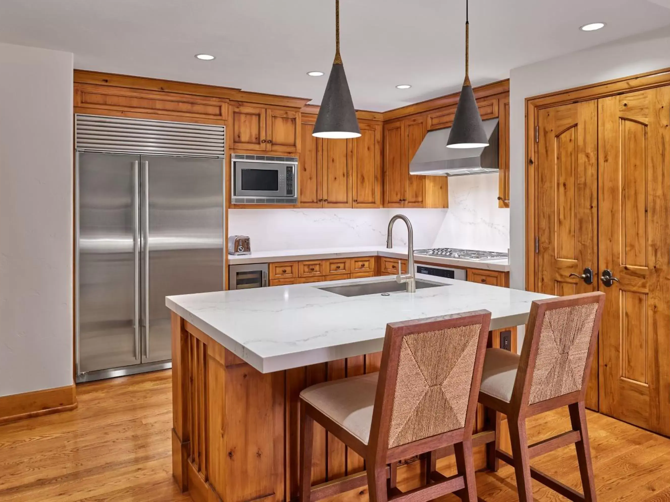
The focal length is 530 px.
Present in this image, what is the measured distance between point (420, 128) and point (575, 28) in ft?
7.09

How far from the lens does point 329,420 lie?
182cm

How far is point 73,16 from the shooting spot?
272 centimetres

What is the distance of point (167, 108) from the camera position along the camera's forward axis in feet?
13.5

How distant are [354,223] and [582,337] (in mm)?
3857

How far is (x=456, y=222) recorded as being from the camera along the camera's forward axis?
17.6 feet

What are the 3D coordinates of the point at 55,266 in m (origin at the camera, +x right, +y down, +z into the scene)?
(-1.81, 0.10, 3.39)

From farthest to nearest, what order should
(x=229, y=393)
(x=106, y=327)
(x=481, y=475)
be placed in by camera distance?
(x=106, y=327) → (x=481, y=475) → (x=229, y=393)

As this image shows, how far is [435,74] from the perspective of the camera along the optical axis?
393cm

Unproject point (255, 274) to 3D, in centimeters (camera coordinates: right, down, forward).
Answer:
(-69, 20, 458)

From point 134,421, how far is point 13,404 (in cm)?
80

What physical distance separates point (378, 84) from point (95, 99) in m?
2.15

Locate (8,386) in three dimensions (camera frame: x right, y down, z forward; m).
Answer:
(-2.05, 0.86, 3.29)

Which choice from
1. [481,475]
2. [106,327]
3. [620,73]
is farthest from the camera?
[106,327]

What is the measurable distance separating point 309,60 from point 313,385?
2.40 meters

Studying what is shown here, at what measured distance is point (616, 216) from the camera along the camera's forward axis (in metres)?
3.23

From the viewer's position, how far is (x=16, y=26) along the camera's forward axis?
2882 mm

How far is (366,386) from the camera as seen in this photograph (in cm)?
193

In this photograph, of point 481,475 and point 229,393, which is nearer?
point 229,393

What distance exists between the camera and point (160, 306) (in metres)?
4.13

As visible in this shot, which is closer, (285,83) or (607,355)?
(607,355)

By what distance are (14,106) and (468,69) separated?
301 centimetres
